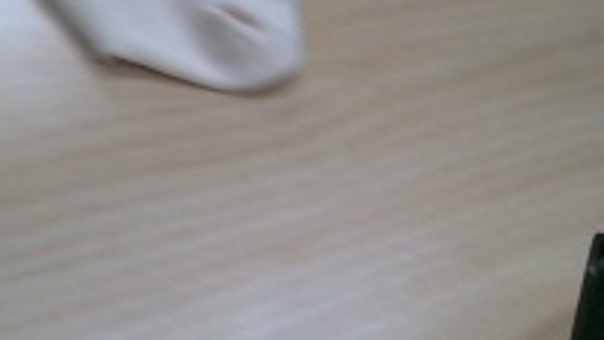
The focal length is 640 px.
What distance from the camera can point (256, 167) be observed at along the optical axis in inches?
6.96

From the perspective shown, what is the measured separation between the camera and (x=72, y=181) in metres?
0.151

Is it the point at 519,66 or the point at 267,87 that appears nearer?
the point at 267,87

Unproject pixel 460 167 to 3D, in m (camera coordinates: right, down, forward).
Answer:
(0.047, 0.000, 0.208)

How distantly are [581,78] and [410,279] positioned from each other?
5.37 inches

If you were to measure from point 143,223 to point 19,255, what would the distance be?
0.031m

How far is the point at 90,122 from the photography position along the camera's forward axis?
0.165 meters

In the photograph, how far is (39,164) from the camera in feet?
0.495

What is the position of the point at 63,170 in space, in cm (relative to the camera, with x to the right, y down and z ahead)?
(-5.9, 0.0, 15.2)

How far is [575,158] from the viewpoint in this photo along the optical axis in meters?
0.233

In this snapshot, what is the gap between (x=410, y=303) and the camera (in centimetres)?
16.7

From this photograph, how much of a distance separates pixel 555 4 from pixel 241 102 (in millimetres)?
168

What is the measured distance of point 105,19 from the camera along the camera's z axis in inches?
7.15

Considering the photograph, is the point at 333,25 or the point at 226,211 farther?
the point at 333,25

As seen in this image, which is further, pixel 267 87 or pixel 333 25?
pixel 333 25

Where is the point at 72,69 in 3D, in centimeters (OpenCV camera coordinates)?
(-6.4, -2.8, 17.5)

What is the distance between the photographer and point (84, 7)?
182mm

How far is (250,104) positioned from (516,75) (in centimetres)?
11.0

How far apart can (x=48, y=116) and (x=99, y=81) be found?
0.066 feet

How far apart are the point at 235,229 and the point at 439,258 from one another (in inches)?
2.25

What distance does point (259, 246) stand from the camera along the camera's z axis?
0.160 meters

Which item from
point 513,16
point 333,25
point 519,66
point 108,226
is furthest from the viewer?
point 513,16

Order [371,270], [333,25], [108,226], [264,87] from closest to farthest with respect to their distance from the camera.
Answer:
[108,226] < [371,270] < [264,87] < [333,25]
